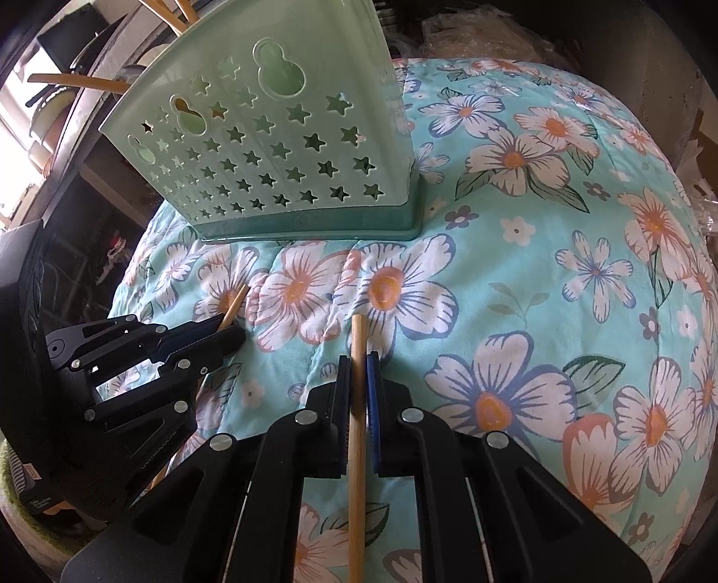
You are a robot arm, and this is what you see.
The depth gap between the spot at (337,313) and the farther spot at (497,102) is 2.7 cm.
The range from the camera to the spot at (359,156) is 11.0 cm.
The Euclidean distance from the spot at (280,71) to the spot at (497,102) measures 18.7 cm.
From the viewpoint of this photo, the spot at (166,226) is 24.4 cm away.
The vector from the spot at (359,156) to the spot at (166,226) has a length of 24.9 cm.
The distance between the lens and the spot at (280,71) is 7.5 cm.
